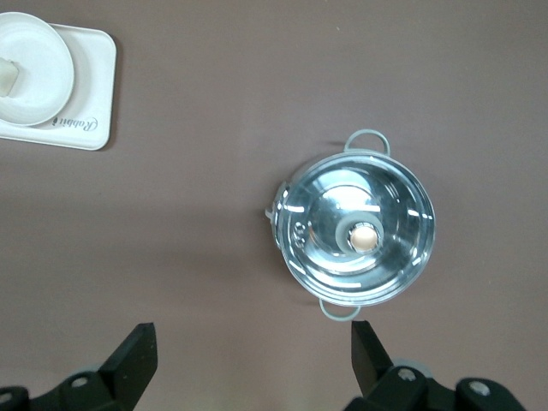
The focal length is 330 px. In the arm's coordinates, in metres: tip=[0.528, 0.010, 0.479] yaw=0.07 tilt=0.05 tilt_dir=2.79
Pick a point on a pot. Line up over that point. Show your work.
Pot: at (353, 220)
Where the gripper would land: (277, 222)
Gap right in the image ~ 0.109 m
Gap up in the image ~ 0.009 m
Image right, in the arm's axes = (cos(yaw), sin(yaw)) = (cos(0.07), sin(0.07)) = (0.998, 0.070)
Image up, in the arm's axes = (-sin(yaw), cos(yaw)) = (-0.070, 0.998)
Move = gap right * image right + gap up * image up = 0.109 * (0.998, 0.070) + 0.009 * (-0.070, 0.998) = (0.108, 0.017) m
Goal = tip + move = (0.528, 0.010) + (0.108, 0.017) = (0.636, 0.027) m
Length of the move = sqrt(0.108**2 + 0.017**2) = 0.109 m
Already lined up (within 0.02 m)? 0.109 >= 0.02, so no
